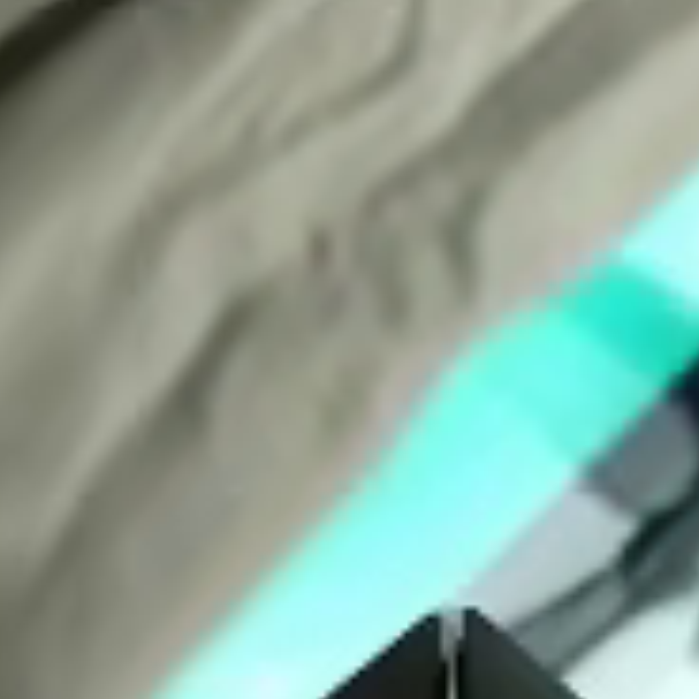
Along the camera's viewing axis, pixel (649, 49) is 0.357 metres out.
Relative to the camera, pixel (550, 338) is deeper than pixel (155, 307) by 0.093 metres.
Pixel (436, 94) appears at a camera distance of 0.312 metres.
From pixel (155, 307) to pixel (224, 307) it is 0.015 metres.
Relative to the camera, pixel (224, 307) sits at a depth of 0.291 metres.
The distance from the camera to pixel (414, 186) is 0.317 metres.
